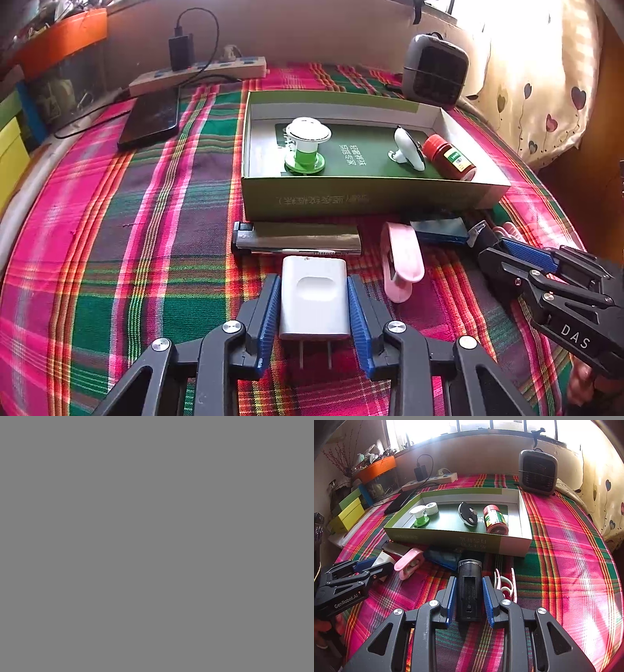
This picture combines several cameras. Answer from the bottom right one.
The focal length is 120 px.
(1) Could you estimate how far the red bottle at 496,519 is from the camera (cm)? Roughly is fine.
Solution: Depth: 16 centimetres.
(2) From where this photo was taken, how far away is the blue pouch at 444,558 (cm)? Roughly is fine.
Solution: The depth is 15 centimetres.
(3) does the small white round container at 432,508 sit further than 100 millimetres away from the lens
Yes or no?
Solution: yes
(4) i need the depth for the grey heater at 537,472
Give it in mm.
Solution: Approximately 236 millimetres.
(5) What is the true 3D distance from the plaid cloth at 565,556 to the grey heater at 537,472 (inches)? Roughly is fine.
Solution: Just about 10 inches.
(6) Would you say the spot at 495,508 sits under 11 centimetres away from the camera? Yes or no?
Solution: no
